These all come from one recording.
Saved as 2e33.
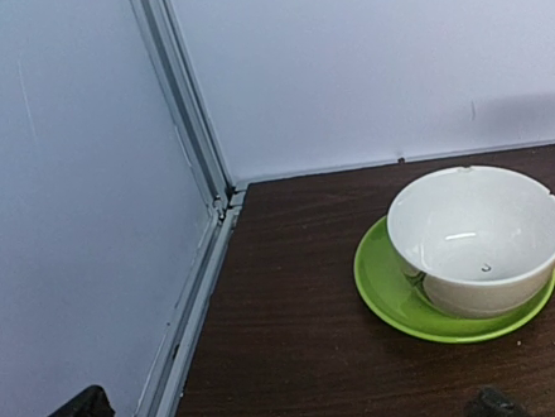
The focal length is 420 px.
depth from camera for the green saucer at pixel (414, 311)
272 millimetres
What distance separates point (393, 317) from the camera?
269 millimetres
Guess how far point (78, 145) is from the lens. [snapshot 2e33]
294 millimetres
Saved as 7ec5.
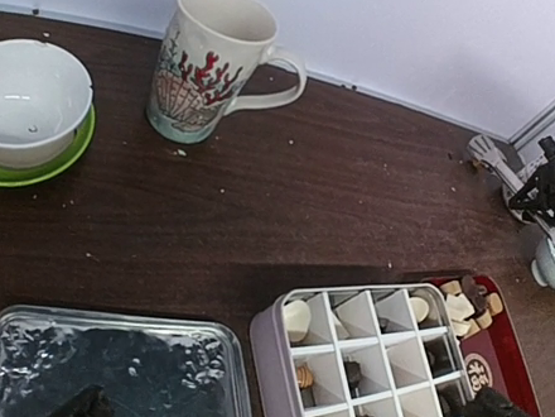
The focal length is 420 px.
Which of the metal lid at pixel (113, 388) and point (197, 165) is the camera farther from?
point (197, 165)
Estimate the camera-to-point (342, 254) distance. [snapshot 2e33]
355 millimetres
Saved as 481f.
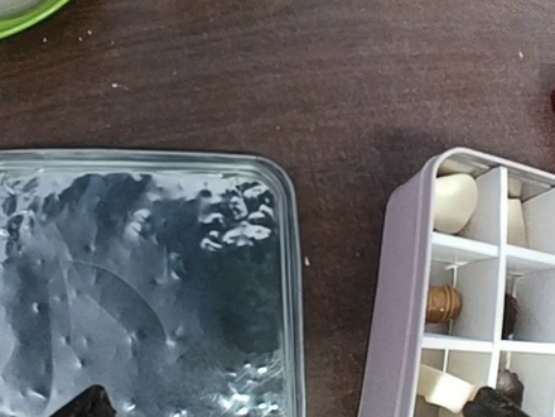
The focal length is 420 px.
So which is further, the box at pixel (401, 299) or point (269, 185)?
point (269, 185)
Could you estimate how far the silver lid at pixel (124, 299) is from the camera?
203 millimetres
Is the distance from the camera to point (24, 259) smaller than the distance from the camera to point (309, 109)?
yes
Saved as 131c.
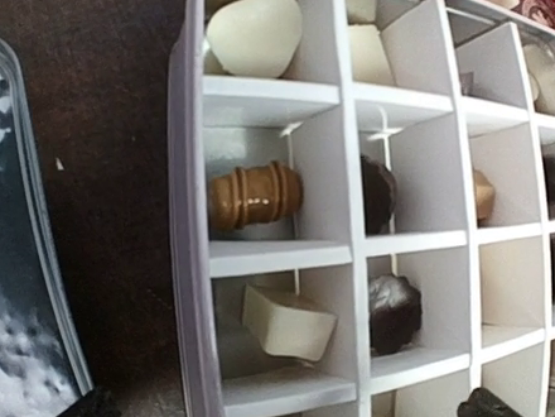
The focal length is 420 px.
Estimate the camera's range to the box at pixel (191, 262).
101 millimetres
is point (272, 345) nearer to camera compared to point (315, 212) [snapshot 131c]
yes
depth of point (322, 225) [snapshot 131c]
134 millimetres
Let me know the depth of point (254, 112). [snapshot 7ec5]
488 millimetres
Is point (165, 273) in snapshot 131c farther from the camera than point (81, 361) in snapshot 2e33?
no
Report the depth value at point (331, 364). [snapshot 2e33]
268 millimetres
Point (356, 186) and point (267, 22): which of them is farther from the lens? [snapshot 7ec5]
point (356, 186)
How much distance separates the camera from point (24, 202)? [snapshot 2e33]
234 millimetres
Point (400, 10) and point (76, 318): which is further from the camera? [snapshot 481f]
point (400, 10)
